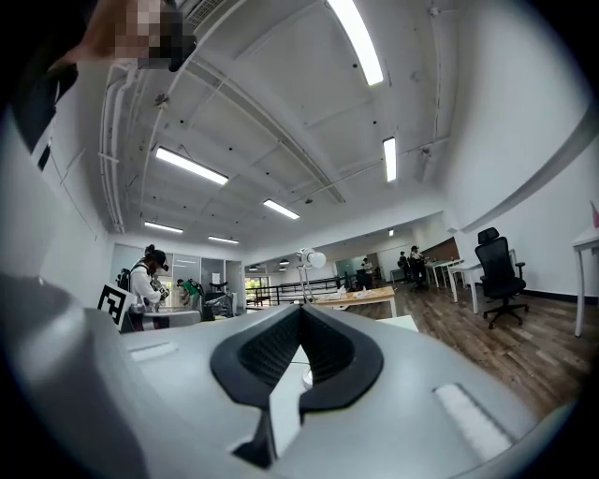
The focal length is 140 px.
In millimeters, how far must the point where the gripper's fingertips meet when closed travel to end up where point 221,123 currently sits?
2937

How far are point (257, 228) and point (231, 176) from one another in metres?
3.510

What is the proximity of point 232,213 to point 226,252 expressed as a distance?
203.1cm

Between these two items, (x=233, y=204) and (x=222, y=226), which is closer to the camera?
(x=233, y=204)

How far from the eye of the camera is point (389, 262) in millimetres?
4791

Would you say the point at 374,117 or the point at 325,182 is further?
the point at 325,182

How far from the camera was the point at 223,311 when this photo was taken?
2.168 meters

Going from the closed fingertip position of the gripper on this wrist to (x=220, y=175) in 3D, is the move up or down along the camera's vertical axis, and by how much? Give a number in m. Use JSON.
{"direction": "up", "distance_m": 1.068}

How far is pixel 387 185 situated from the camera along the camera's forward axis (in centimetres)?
376.4

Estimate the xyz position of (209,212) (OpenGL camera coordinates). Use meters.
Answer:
(-3.378, 0.846, -4.471)

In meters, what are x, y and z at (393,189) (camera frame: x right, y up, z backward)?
(2.703, 1.407, -3.681)

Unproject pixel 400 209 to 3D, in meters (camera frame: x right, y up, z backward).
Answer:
(2.765, 0.780, -3.522)

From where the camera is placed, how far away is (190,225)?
4.984 m

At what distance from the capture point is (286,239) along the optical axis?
546.2 centimetres

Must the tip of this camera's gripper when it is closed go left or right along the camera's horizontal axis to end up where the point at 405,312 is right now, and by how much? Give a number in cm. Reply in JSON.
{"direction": "right", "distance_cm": 225.3}

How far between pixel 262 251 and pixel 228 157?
424.0 centimetres

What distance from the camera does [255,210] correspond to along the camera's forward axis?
487.4 centimetres

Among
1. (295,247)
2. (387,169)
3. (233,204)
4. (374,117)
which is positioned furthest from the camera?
(295,247)

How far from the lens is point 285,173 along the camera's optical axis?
330.6cm

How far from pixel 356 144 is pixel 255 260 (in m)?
5.824

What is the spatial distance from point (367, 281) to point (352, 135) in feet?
12.156

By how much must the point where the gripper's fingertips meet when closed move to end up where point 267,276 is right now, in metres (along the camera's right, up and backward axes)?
(-1.500, -1.628, -5.553)

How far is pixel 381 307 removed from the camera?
3318mm

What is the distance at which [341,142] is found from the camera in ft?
7.964

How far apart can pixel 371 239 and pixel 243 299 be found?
556.5 centimetres

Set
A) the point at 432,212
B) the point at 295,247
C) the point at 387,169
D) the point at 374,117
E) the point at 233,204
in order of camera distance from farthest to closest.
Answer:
the point at 295,247 > the point at 233,204 > the point at 432,212 > the point at 387,169 > the point at 374,117
